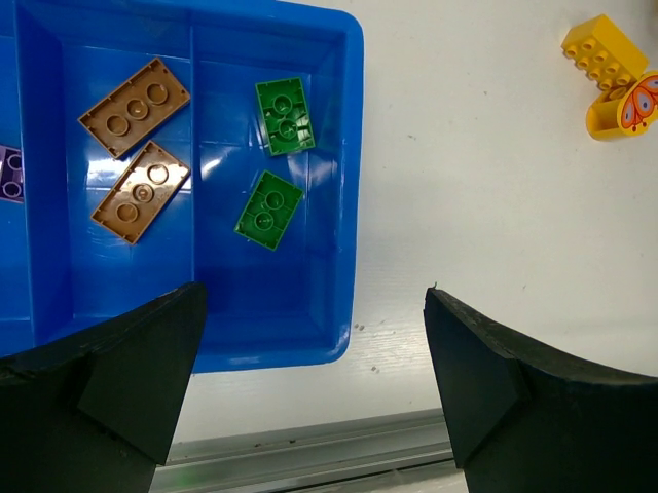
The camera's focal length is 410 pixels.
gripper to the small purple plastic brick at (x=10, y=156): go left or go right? left
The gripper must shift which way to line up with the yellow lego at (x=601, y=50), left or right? right
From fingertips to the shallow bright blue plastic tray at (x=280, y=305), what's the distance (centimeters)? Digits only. 16.2
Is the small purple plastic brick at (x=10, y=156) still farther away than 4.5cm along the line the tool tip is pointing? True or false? true
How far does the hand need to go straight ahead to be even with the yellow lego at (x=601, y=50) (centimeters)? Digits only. 25.9
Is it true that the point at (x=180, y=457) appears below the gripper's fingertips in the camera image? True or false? true
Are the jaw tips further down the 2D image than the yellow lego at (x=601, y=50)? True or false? true
